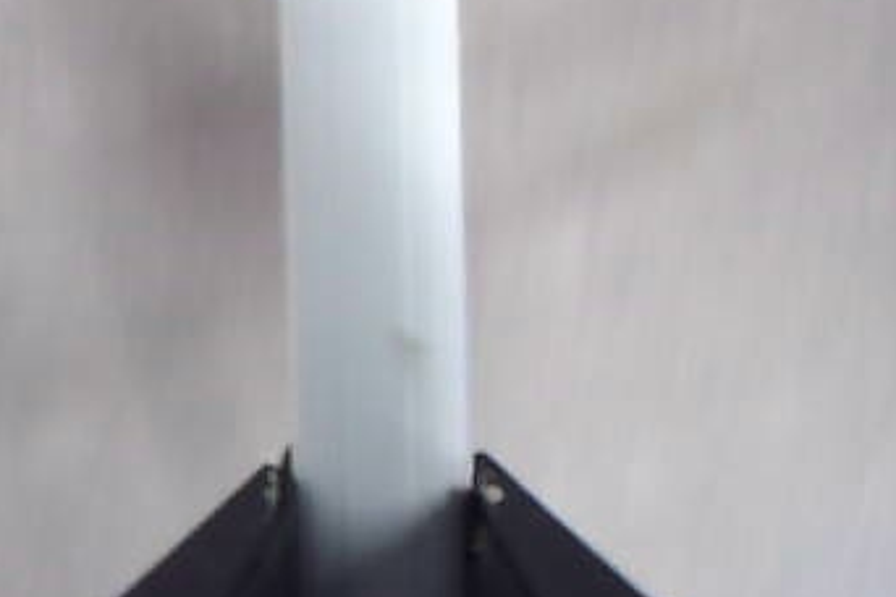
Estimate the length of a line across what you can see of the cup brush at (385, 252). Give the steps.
Real span ~ 1.7 cm
Endpoints: (289, 255), (462, 251)
Apparent span = sqrt((462 - 289)**2 + (255 - 251)**2) = 173 px
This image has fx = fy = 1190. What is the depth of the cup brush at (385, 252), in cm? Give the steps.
Distance from the camera = focal length * real span / apparent span = 1190 * 1.7 / 173 = 11.7 cm
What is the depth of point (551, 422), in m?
0.311
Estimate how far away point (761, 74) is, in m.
0.333
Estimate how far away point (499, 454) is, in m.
0.310
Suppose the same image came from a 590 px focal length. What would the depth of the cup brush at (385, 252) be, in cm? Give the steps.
Distance from the camera = focal length * real span / apparent span = 590 * 1.7 / 173 = 5.8 cm
